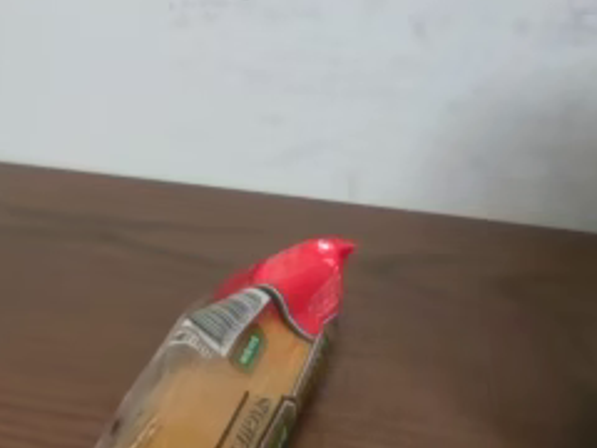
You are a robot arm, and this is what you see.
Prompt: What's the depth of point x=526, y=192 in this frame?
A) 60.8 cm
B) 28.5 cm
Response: A) 60.8 cm

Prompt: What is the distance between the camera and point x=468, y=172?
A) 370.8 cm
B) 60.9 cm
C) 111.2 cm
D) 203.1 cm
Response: B) 60.9 cm

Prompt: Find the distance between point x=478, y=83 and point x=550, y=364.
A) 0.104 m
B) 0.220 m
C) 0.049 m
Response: B) 0.220 m

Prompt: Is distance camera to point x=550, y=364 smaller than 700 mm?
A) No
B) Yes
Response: B) Yes

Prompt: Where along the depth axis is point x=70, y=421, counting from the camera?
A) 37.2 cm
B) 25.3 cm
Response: A) 37.2 cm

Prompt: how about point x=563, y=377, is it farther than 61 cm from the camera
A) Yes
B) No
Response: B) No

